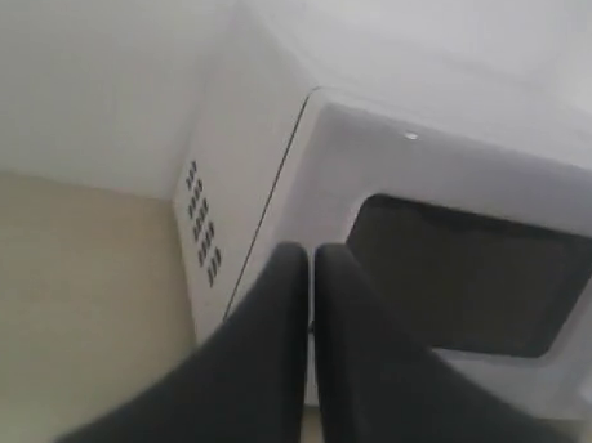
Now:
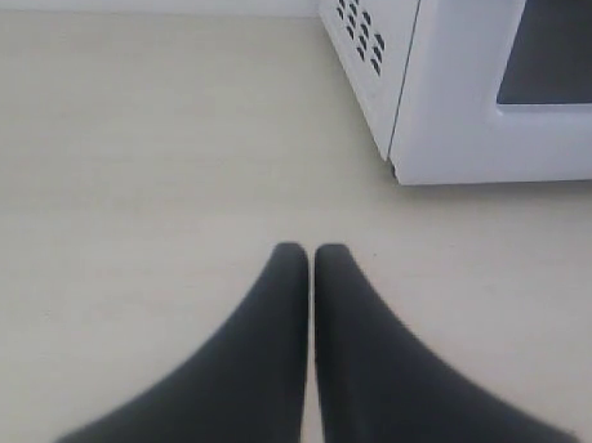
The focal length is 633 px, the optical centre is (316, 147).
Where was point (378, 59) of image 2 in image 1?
[213, 272]
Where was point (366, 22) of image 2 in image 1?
[210, 233]
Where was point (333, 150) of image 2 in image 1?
[155, 350]
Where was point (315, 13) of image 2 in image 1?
[169, 197]
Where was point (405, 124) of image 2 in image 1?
hidden
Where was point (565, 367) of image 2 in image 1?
out of view
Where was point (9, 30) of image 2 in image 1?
out of view
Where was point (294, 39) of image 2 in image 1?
[143, 222]
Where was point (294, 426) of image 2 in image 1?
on the gripper
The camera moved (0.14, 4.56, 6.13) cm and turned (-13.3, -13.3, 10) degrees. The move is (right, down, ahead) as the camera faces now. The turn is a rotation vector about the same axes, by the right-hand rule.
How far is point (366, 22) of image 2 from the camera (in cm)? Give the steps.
In image 1: (210, 233)
Lens distortion: small
Corrected for the turn = (210, 233) rotated by (13.3, 13.3, -10) degrees = (362, 89)
Parallax in y = 89 - 22 = 67 px
Pixels from centre = 89 - 147 = -58 px
Depth = (focal length × move down - pixels from centre × move ahead) / parallax = (633 × 4.56 - (-58) × 6.13) / 67 = (2886.48 - (-355.54)) / 67 = 3242.02 / 67 = 48.4 cm
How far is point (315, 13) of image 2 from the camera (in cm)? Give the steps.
In image 1: (169, 197)
Lens distortion: small
Corrected for the turn = (169, 197) rotated by (13.3, 13.3, -10) degrees = (316, 62)
Parallax in y = 62 - 13 = 49 px
Pixels from centre = 62 - 147 = -85 px
Depth = (focal length × move down - pixels from centre × move ahead) / parallax = (633 × 4.56 - (-85) × 6.13) / 49 = (2886.48 - (-521.05)) / 49 = 3407.53 / 49 = 69.5 cm
